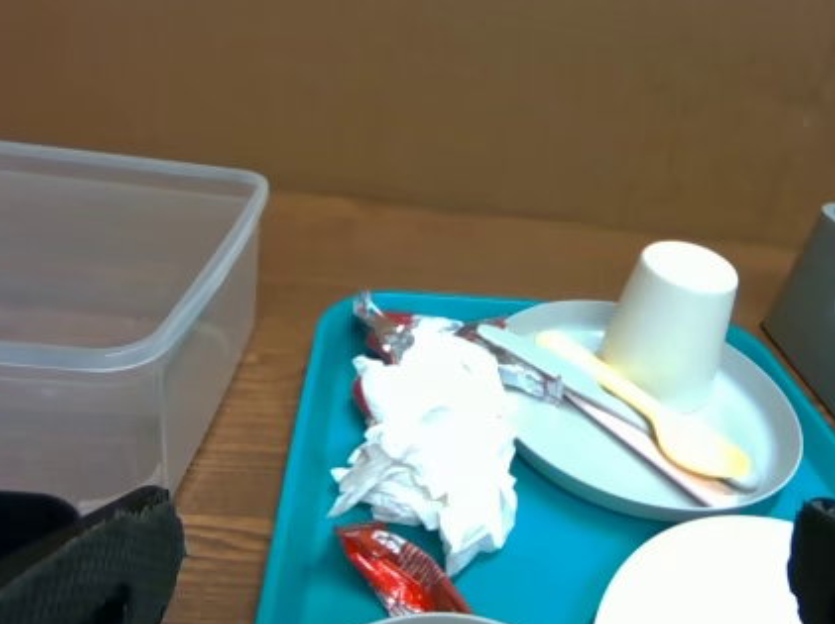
Prompt: Work out how far left or right the napkin seen at (x=431, y=460) is from the claw. Don't use digits.
Response: Left by twenty-three millimetres

Prompt: To reach the teal tray seen at (x=532, y=587), how far do I go left or right, up or down, forward or back? Don't use digits.
Response: Right by twenty millimetres; down by one hundred sixty-two millimetres; forward by one hundred twenty-two millimetres

Prompt: The napkin seen at (x=431, y=460): how far in front of the fingers, along the direction the hand points? Don't use digits.
Response: One hundred forty-five millimetres

Prompt: What is the projected distance from the fingertips to the cup seen at (x=673, y=312) along the approach direction? Don't use digits.
Response: Two hundred fifty-two millimetres

